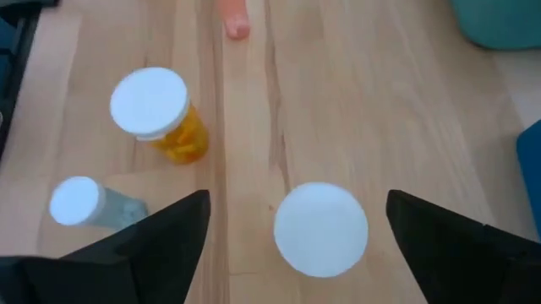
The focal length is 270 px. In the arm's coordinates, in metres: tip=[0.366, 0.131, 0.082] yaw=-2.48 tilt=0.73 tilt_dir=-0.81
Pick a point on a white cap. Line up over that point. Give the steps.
White cap: at (319, 219)
Where the gripper would land: (298, 209)
Gap right in the picture ~ 0.011 m
Gap up in the picture ~ -0.006 m
Picture right, in the arm's axes = (cos(yaw), sin(yaw)) = (cos(-2.48), sin(-2.48)) = (-0.789, -0.614)
Picture up, in the arm's axes = (-sin(yaw), cos(yaw)) = (0.614, -0.789)
Move = gap right * picture right + gap up * picture up = 0.011 * (-0.789, -0.614) + (-0.006) * (0.614, -0.789) = (-0.012, -0.002) m
Target = tip + move = (0.366, 0.131) + (-0.012, -0.002) = (0.354, 0.129) m
Length of the move = sqrt((-0.012)**2 + (-0.002)**2) = 0.012 m
Lined up to begin with (within 0.02 m)? 0.012 < 0.02, so yes
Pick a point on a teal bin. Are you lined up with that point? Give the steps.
Teal bin: at (500, 22)
Where the gripper would land: (298, 209)
Gap right in the picture ~ 0.156 m
Gap up in the picture ~ 0.142 m
Picture right, in the arm's axes = (cos(yaw), sin(yaw)) = (cos(-2.48), sin(-2.48)) = (-0.789, -0.614)
Picture up, in the arm's axes = (-sin(yaw), cos(yaw)) = (0.614, -0.789)
Move = gap right * picture right + gap up * picture up = 0.156 * (-0.789, -0.614) + 0.142 * (0.614, -0.789) = (-0.036, -0.208) m
Target = tip + move = (0.366, 0.131) + (-0.036, -0.208) = (0.330, -0.077) m
Length of the move = sqrt((-0.036)**2 + (-0.208)**2) = 0.211 m
Lined up (within 0.02 m)? 0.211 >= 0.02, so no
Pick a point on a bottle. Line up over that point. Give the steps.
Bottle: at (85, 203)
Where the gripper would land: (298, 209)
Gap right in the picture ~ -0.110 m
Gap up in the picture ~ 0.003 m
Picture right, in the arm's axes = (cos(yaw), sin(yaw)) = (cos(-2.48), sin(-2.48)) = (-0.789, -0.614)
Picture up, in the arm's axes = (-sin(yaw), cos(yaw)) = (0.614, -0.789)
Move = gap right * picture right + gap up * picture up = -0.110 * (-0.789, -0.614) + 0.003 * (0.614, -0.789) = (0.089, 0.065) m
Target = tip + move = (0.366, 0.131) + (0.089, 0.065) = (0.455, 0.196) m
Length of the move = sqrt(0.089**2 + 0.065**2) = 0.110 m
Lined up to begin with (within 0.02 m)? 0.110 >= 0.02, so no
